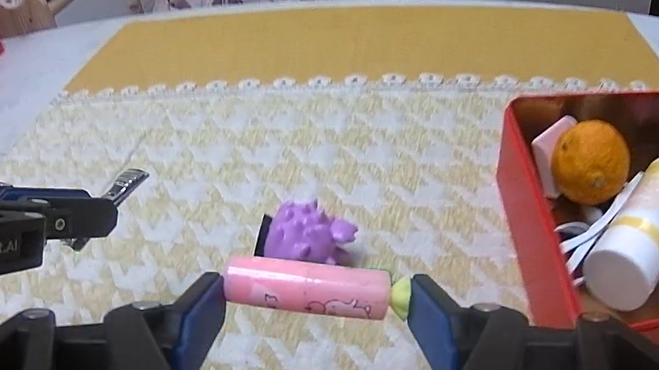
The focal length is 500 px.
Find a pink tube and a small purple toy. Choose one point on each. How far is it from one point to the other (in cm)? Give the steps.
Pink tube: pixel (301, 286), depth ≈ 14.1 cm
Small purple toy: pixel (301, 229), depth ≈ 28.6 cm
Difference across the image ≈ 0.5 cm
Depth difference = 28.6 − 14.1 = 14.5 cm
Total distance = √(difference across the image² + depth difference²) = √(0.5² + 14.5²) = 14.5 cm
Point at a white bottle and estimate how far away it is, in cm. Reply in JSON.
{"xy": [631, 256], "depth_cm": 22.5}
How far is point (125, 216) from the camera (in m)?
0.377
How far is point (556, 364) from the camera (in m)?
0.084
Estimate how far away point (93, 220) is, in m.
0.209
